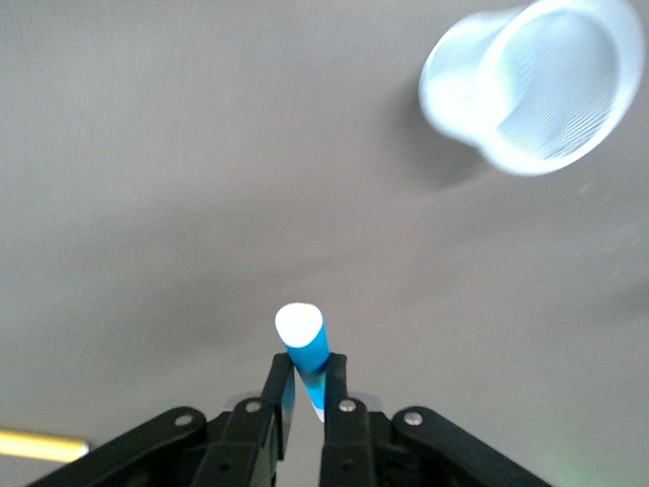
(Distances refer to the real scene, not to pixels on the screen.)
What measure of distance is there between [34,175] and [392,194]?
0.912 ft

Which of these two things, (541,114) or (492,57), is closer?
(492,57)

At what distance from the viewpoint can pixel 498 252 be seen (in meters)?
0.360

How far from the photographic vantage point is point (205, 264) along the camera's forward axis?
337 millimetres

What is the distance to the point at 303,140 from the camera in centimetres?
30.3

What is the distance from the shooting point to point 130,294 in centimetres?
34.2

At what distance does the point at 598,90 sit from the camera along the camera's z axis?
0.231m

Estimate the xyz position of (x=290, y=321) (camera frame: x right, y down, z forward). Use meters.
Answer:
(-0.012, 0.026, 0.133)

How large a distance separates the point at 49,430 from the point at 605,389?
1.981ft

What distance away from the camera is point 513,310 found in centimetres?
38.9

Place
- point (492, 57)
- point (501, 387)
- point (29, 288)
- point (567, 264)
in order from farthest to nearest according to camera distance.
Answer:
1. point (501, 387)
2. point (567, 264)
3. point (29, 288)
4. point (492, 57)

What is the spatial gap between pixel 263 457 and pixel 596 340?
43.8 cm

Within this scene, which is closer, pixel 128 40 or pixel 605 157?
pixel 128 40

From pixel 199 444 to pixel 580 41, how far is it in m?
0.281

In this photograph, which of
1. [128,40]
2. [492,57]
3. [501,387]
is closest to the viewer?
[492,57]

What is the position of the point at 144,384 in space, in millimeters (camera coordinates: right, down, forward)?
(-179, 136, 382)

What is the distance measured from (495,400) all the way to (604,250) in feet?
0.644

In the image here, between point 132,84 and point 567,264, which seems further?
point 567,264

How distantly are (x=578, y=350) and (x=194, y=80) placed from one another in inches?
17.87

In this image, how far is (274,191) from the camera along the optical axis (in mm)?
317

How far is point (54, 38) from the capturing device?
0.855 ft

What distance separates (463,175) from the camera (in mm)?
327

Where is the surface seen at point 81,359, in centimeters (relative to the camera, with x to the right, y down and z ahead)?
(-23.0, 10.7, 36.4)
